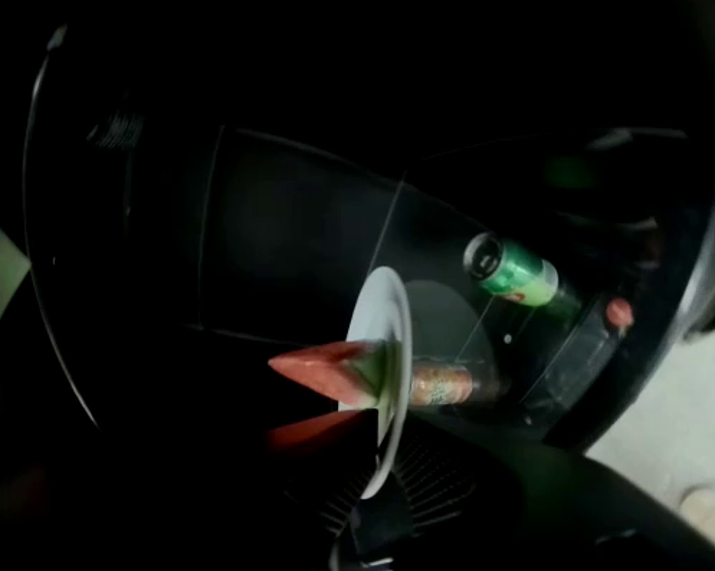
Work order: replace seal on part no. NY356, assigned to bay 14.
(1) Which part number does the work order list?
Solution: The work order lists part number NY356.
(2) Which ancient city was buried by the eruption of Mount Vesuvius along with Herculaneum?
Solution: Pompeii
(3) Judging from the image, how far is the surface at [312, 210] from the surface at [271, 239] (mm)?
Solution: 64 millimetres.
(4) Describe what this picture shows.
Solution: A white plate with a red and green wedge that looks like watermelon is seen nearly edge-on against a dark surface, with a green can and an orange-labelled container nearby.
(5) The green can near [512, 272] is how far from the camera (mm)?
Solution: 177 millimetres.
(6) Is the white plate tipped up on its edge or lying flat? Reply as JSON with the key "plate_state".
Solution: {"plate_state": "tipped up on its edge"}
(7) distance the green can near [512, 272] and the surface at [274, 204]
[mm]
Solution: 273 millimetres.
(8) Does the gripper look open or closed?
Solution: Closed on the plate's rim
